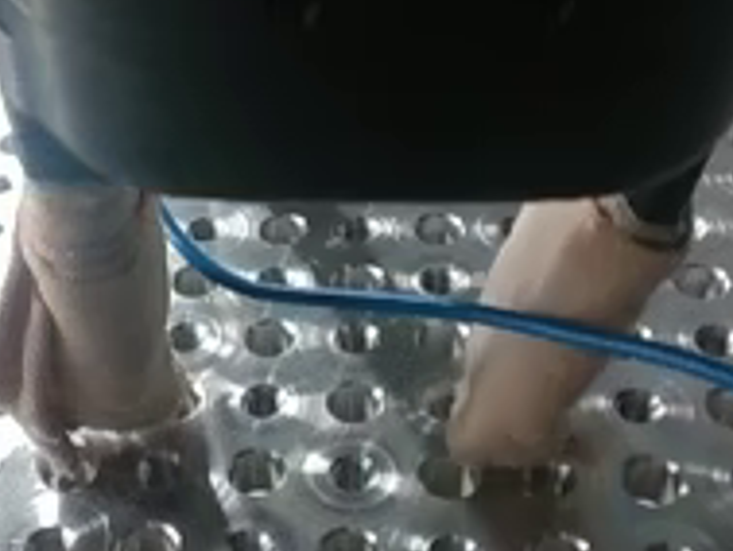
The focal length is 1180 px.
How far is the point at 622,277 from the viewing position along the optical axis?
14.3cm

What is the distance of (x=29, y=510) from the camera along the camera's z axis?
0.17m

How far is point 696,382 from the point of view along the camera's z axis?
18.6cm

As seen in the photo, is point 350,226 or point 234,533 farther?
point 350,226

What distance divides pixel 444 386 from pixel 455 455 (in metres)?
0.01

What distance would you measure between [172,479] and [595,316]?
0.228ft

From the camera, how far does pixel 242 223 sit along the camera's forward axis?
8.55 inches

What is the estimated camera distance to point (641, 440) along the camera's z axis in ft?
0.58

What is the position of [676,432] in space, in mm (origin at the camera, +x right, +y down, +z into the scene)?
(46, 23, 178)

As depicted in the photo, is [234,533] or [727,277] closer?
[234,533]

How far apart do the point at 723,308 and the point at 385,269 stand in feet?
0.18

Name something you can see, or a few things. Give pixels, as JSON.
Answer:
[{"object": "blue cable", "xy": [641, 351]}]

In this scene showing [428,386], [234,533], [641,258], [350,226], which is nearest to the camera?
[641,258]

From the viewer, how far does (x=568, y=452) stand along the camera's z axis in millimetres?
176

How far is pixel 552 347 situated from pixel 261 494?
4.9 centimetres

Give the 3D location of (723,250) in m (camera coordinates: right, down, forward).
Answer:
(0.061, -0.004, 0.209)

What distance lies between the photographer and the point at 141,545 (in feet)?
0.54

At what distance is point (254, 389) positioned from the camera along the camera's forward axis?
0.19 metres
